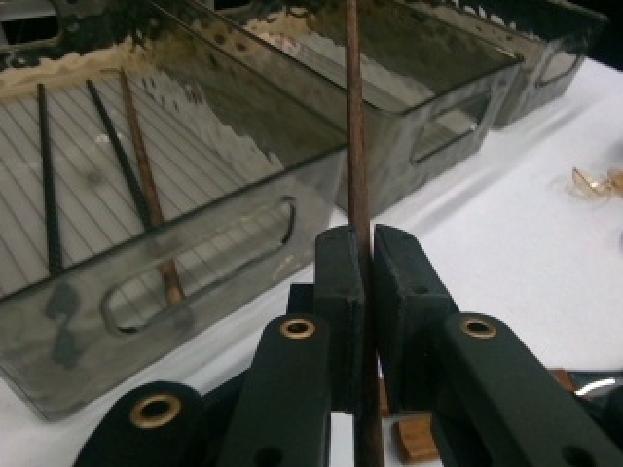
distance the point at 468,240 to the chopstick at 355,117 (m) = 0.14
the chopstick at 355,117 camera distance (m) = 0.17
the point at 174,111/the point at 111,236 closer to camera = point at 111,236
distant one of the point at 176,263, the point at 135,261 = point at 176,263
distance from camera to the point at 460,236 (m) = 0.27
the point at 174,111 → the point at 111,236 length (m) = 0.12
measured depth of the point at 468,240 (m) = 0.26
